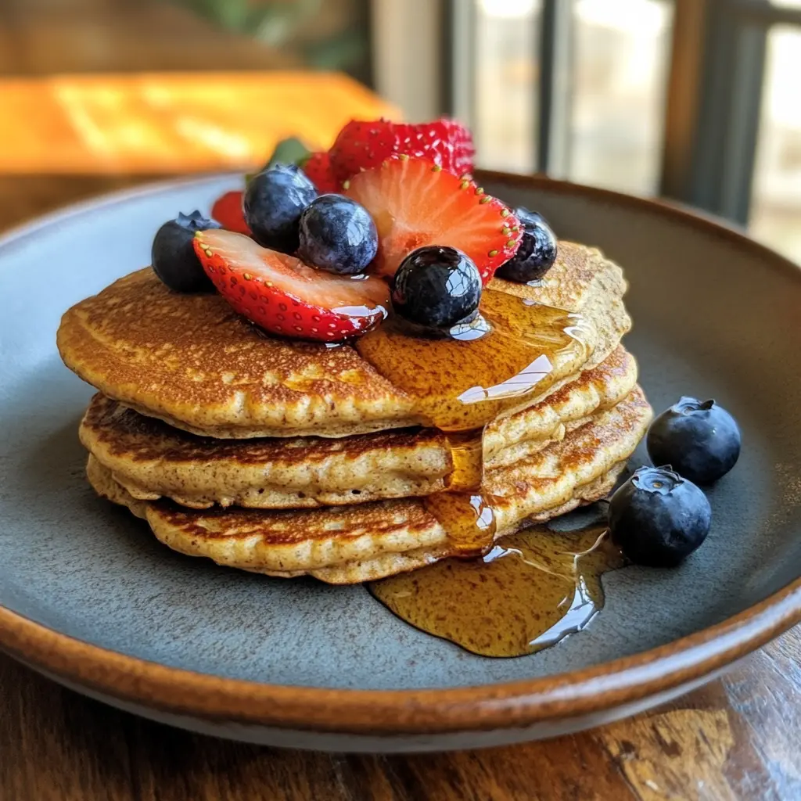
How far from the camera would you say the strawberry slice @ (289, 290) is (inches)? 9.2
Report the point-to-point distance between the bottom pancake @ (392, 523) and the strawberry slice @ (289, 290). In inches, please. 1.7
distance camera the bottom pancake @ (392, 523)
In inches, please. 9.2
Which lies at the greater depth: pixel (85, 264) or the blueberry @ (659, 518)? pixel (85, 264)
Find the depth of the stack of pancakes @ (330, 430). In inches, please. 9.1
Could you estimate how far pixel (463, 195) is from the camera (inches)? 9.7
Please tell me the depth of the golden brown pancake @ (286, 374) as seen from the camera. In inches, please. 9.2
